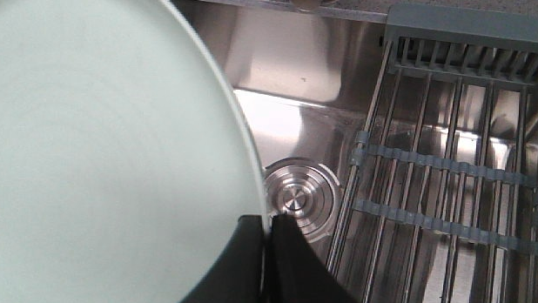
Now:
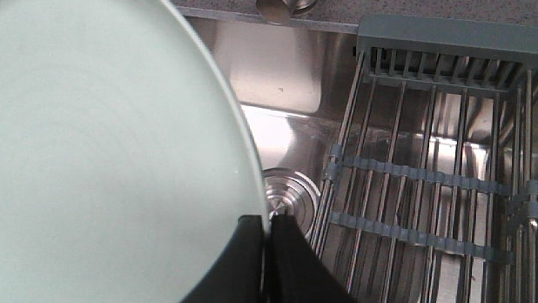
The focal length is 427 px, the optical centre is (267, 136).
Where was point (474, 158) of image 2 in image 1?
[494, 151]
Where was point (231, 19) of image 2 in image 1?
[258, 7]
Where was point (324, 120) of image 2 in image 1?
[344, 111]
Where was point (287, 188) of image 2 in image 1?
[307, 177]
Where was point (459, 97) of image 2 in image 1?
[483, 89]
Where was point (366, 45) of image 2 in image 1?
[394, 35]
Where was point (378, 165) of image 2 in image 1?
[402, 154]
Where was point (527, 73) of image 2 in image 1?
out of view
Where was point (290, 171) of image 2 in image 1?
[310, 160]
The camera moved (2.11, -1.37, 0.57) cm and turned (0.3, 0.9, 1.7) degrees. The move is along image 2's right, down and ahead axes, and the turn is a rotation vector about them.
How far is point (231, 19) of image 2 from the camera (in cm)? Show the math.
Same point in image 1: (258, 7)
Lens distortion: small
With the camera's turn undone = (258, 7) rotated by (-0.3, -0.9, -1.7) degrees = (248, 10)
Disparity in x = 248 − 231 = 17 px
Pixels from centre = 248 − 267 = -19 px
Depth = (focal length × move right − pixels from centre × move ahead) ÷ disparity = (427 × 2.11 − (-19) × 0.57) ÷ 17 = (900.97 − (-10.83)) ÷ 17 = 911.8 ÷ 17 = 53.6 cm
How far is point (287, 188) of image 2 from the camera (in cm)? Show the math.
Same point in image 1: (307, 177)
Lens distortion: small
With the camera's turn undone = (307, 177) rotated by (-0.3, -0.9, -1.7) degrees = (301, 178)
Disparity in x = 301 − 287 = 14 px
Pixels from centre = 301 − 267 = 34 px
Depth = (focal length × move right − pixels from centre × move ahead) ÷ disparity = (427 × 2.11 − 34 × 0.57) ÷ 14 = (900.97 − 19.38) ÷ 14 = 881.59 ÷ 14 = 63.0 cm
